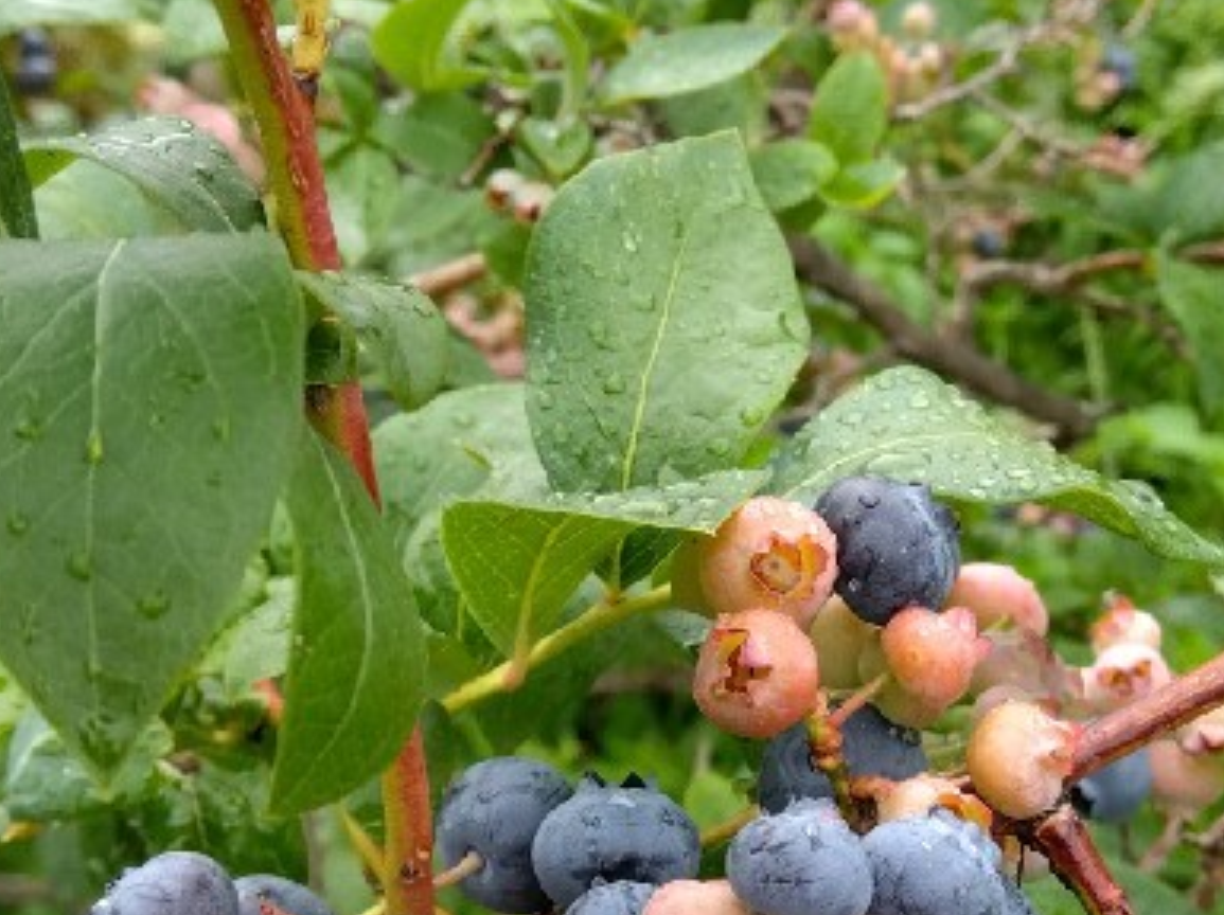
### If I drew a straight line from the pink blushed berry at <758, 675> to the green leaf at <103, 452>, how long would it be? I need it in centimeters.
About 6.7 centimeters.

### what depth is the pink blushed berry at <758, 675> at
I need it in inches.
The pink blushed berry at <758, 675> sits about 9.3 inches away.

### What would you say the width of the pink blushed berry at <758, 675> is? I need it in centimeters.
Close to 1.1 centimeters.

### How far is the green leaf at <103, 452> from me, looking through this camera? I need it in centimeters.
The green leaf at <103, 452> sits about 19.1 centimeters away.

